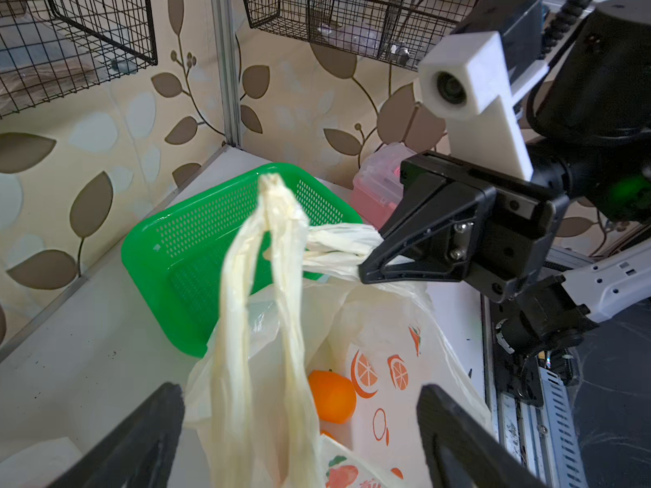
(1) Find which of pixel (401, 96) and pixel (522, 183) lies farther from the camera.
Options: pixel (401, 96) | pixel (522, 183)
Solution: pixel (401, 96)
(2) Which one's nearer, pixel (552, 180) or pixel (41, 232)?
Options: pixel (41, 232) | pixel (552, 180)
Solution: pixel (552, 180)
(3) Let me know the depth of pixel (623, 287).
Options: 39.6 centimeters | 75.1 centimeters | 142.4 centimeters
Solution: 39.6 centimeters
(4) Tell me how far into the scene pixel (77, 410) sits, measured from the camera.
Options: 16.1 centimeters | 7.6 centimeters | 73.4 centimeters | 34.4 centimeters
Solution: 34.4 centimeters
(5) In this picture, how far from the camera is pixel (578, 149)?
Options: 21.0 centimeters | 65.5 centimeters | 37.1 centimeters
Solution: 21.0 centimeters
